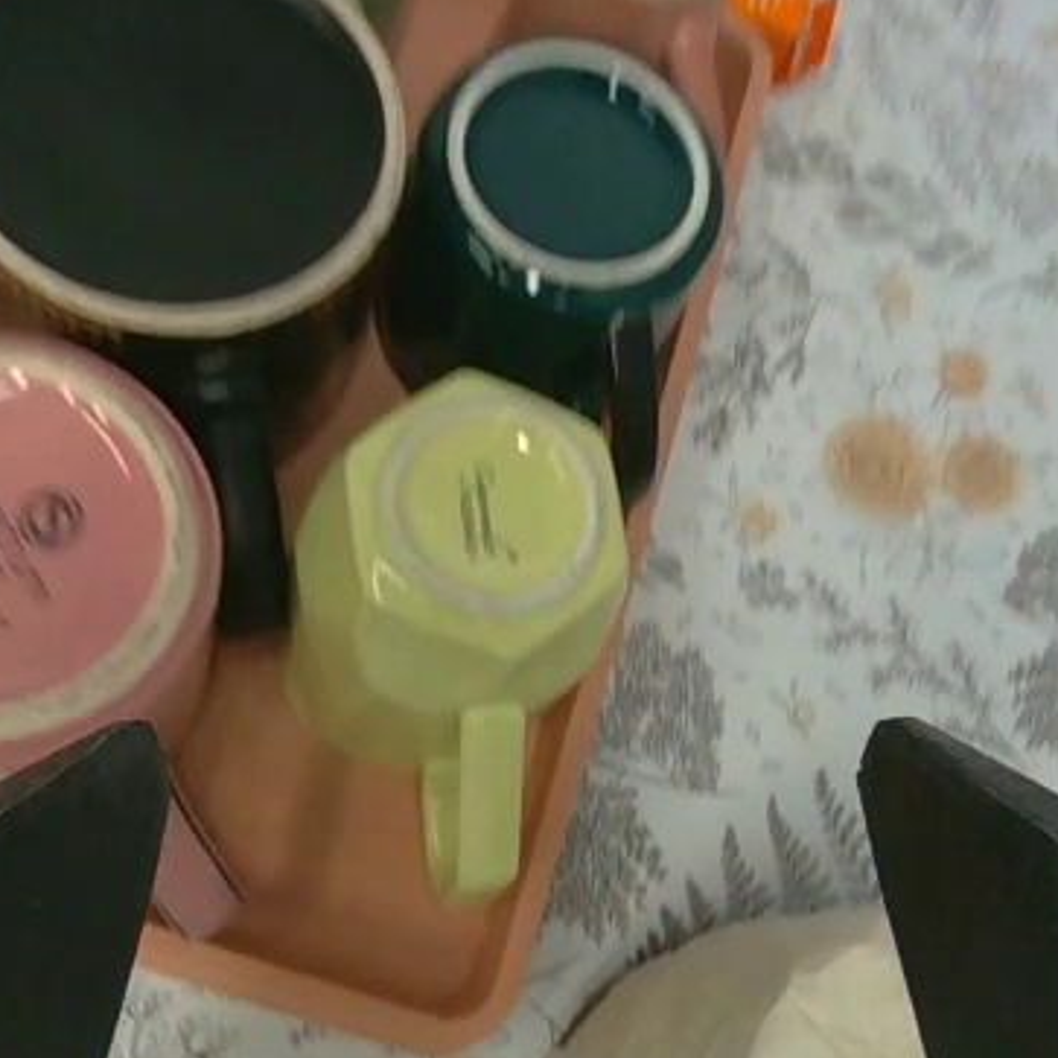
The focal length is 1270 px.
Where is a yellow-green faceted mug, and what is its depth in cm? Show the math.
Position in the image: (459, 546)
Edge pixels: (297, 570), (577, 679)
Size in the image = √((577 - 297)² + (679 - 570)²) = 300 px
True size ≈ 6.6 cm
Distance = focal length · true size / size in the image = 1270 · 6.6 / 300 = 27.9 cm
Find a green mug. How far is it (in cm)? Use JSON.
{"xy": [555, 240], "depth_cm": 31.5}
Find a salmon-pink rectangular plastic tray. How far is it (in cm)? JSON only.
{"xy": [348, 948], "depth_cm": 34.3}
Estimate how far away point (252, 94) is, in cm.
27.6
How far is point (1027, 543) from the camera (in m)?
0.447
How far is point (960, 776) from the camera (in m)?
0.119
